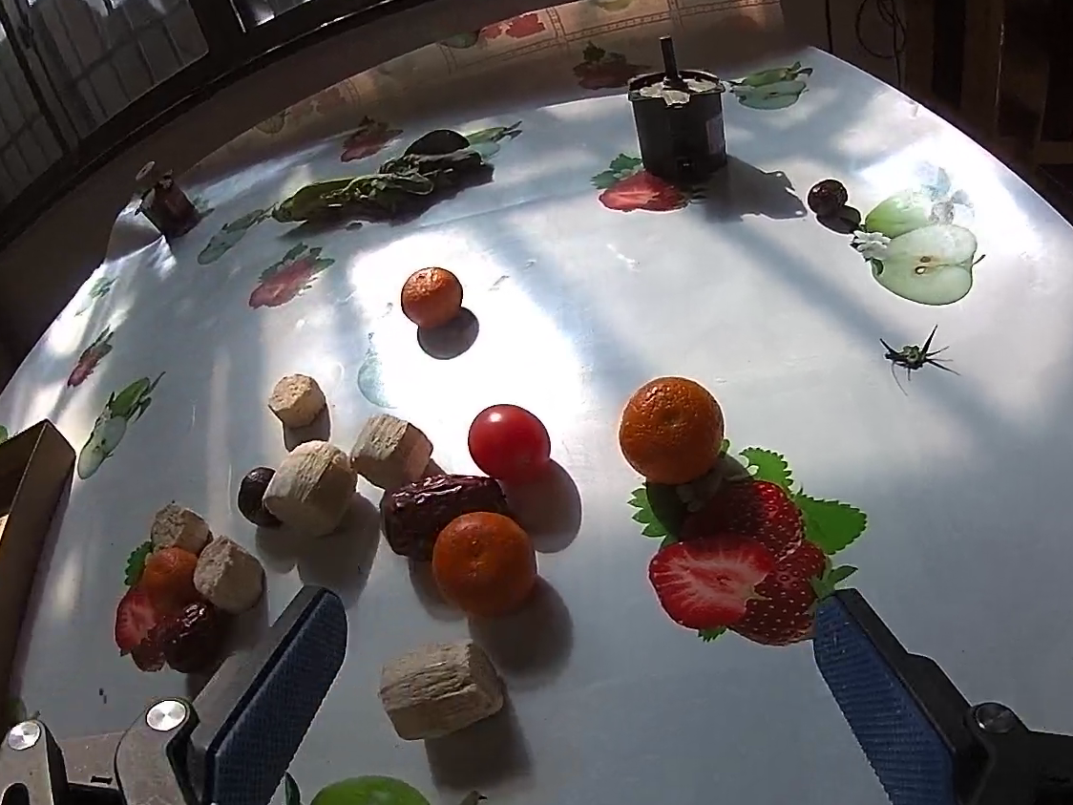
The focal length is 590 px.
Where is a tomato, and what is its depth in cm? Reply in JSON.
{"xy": [510, 442], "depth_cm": 20.4}
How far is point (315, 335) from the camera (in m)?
0.322
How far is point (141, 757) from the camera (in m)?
0.053
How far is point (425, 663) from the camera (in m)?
0.157
